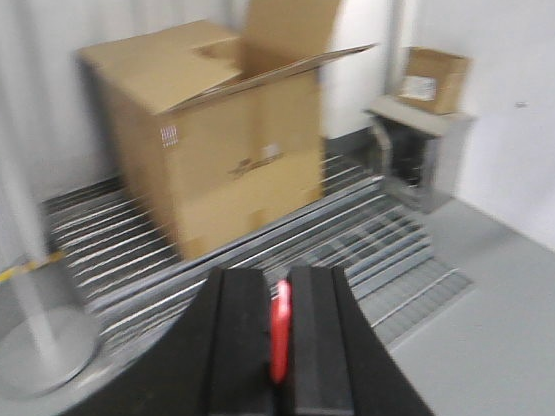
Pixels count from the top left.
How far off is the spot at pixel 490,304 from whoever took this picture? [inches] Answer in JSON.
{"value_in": 59.5}
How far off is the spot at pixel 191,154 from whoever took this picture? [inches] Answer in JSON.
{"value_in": 47.9}
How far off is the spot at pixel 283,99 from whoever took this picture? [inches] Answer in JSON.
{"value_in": 51.6}
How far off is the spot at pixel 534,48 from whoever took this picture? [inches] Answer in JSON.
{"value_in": 58.7}
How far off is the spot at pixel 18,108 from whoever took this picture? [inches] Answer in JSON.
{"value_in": 60.6}
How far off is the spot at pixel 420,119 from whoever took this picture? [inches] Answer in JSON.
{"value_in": 68.4}
